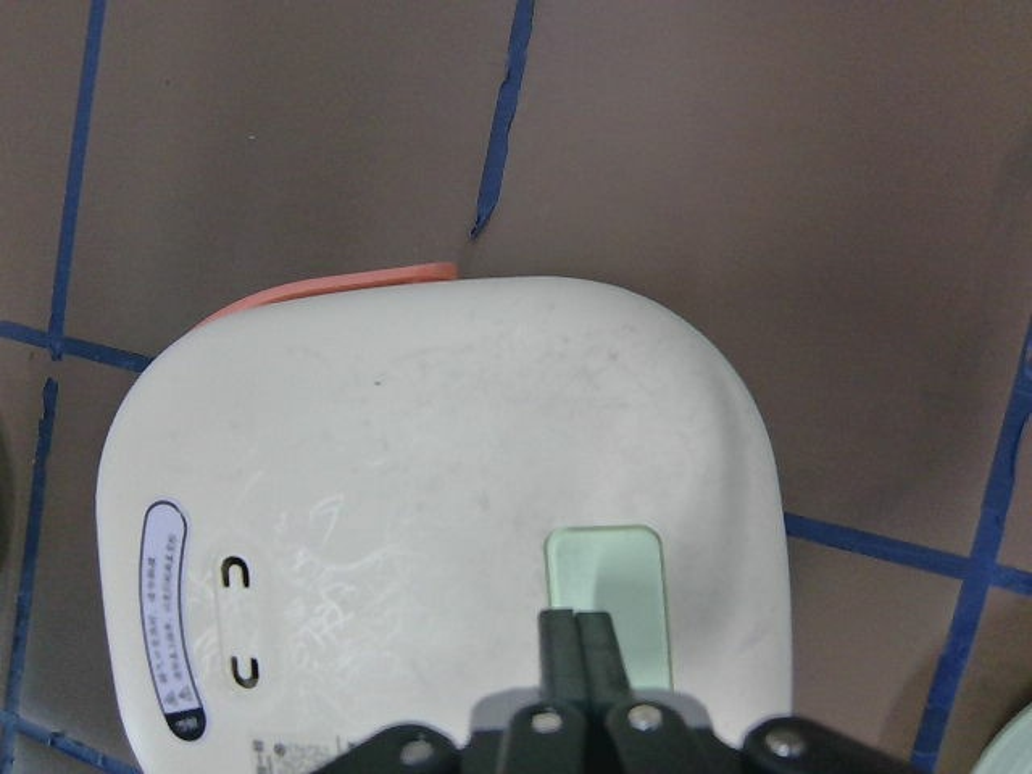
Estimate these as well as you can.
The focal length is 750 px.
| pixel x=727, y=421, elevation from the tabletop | 173 mm |
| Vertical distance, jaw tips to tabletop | 197 mm |
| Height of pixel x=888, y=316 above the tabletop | 0 mm |
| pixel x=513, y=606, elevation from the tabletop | 188 mm |
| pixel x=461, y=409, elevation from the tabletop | 186 mm |
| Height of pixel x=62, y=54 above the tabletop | 0 mm |
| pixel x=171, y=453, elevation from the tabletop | 189 mm |
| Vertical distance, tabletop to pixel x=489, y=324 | 181 mm |
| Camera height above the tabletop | 351 mm |
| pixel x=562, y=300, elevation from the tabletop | 175 mm |
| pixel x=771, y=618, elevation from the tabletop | 174 mm |
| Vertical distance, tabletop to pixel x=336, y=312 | 178 mm |
